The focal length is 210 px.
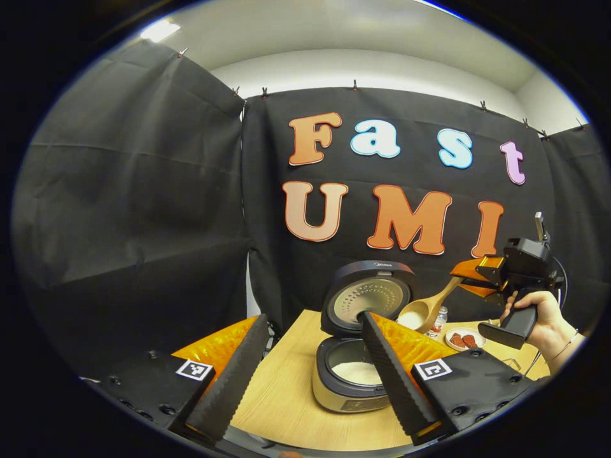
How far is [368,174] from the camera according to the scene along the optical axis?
0.79 metres

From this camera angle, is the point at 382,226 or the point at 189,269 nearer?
the point at 189,269

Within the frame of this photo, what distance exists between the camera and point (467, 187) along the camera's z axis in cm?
65.9

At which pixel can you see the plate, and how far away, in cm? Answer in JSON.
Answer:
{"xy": [464, 339], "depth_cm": 48.7}

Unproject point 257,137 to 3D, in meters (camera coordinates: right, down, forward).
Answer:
(-0.248, -0.526, 0.919)

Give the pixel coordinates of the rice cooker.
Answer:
(349, 388)

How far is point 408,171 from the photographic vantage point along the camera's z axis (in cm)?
73.7

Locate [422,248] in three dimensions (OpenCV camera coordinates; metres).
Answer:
(0.484, 0.091, 0.737)

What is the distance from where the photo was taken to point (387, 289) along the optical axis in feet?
1.24

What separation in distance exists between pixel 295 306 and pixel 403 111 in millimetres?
1244

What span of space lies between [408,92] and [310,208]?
2.786ft

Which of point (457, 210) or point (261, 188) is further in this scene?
point (261, 188)

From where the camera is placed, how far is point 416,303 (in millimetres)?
299

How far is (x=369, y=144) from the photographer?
775mm

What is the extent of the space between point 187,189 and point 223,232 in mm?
274

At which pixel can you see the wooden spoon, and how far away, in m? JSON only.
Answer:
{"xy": [422, 312], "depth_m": 0.284}

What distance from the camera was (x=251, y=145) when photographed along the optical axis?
0.93 meters

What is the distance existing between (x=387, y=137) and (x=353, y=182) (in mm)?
290

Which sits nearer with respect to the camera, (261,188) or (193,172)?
(193,172)

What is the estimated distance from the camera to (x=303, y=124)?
2.783 feet
